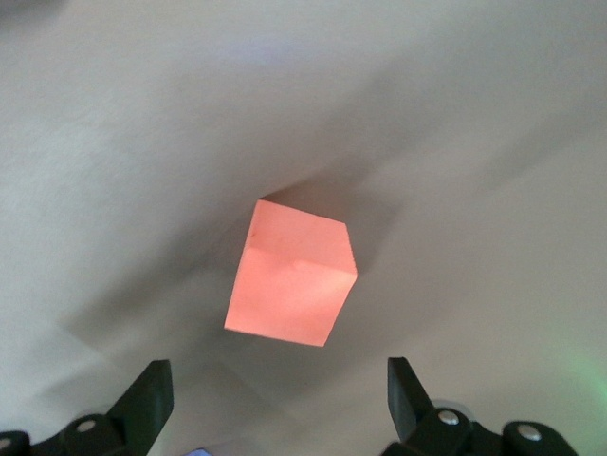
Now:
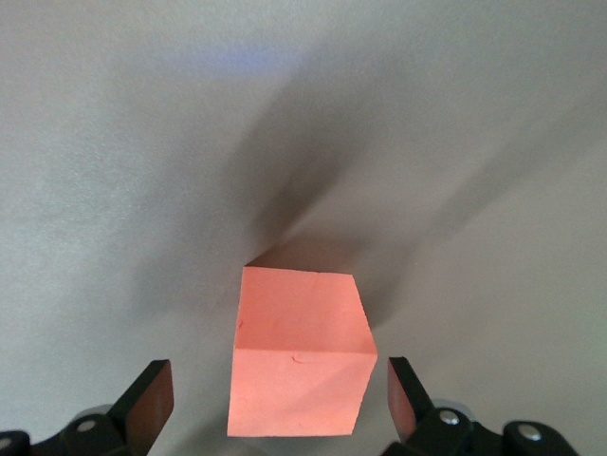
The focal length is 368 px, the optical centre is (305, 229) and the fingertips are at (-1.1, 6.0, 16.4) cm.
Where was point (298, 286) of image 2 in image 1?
[300, 221]
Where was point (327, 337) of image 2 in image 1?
[319, 256]
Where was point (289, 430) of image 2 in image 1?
[275, 332]
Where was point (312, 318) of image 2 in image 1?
[309, 242]
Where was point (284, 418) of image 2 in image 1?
[273, 320]
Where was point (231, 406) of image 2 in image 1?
[232, 300]
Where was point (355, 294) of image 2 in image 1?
[345, 235]
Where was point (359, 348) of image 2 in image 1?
[344, 267]
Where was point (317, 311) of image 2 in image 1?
[314, 238]
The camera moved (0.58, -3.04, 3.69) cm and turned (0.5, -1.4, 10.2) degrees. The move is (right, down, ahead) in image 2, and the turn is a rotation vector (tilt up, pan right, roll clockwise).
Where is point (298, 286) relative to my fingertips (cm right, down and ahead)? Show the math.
In image 1: (300, 221)
Lens distortion: small
With the camera's turn undone = (300, 221) rotated by (-0.5, 1.4, -10.2) degrees = (308, 224)
Parallax in y = 224 - 286 = -62 px
Pixels from centre = 224 - 229 = -5 px
Depth = (focal length * move down - pixels from centre * move ahead) / parallax = (368 * (-3.04) - (-5) * 3.69) / (-62) = (-1118.72 - (-18.45)) / (-62) = -1100.27 / (-62) = 17.7 cm
Right of the camera = (x - centre x) * depth / focal length = (298 - 305) * 17.7 / 368 = -0.3 cm
Down from the camera = (y - centre y) * depth / focal length = (286 - 229) * 17.7 / 368 = 2.7 cm
Offset = (right, down, depth) - fingertips = (-0.3, 2.7, 17.7) - (-1.1, 6.0, 16.4) = (0.8, -3.3, 1.3) cm
Between the fingers? no
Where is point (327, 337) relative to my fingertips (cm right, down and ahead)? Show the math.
In image 1: (319, 256)
Lens distortion: small
With the camera's turn undone = (319, 256) rotated by (-0.5, 1.4, -10.2) degrees = (333, 256)
Parallax in y = 256 - 337 = -81 px
Pixels from centre = 256 - 229 = 27 px
Depth = (focal length * move down - pixels from centre * move ahead) / parallax = (368 * (-3.04) - 27 * 3.69) / (-81) = (-1118.72 - 99.63) / (-81) = -1218.35 / (-81) = 15.0 cm
Right of the camera = (x - centre x) * depth / focal length = (327 - 305) * 15.0 / 368 = 0.9 cm
Down from the camera = (y - centre y) * depth / focal length = (337 - 229) * 15.0 / 368 = 4.4 cm
Offset = (right, down, depth) - fingertips = (0.9, 4.4, 15.0) - (-1.1, 6.0, 16.4) = (2.0, -1.6, -1.4) cm
Between the fingers? maybe
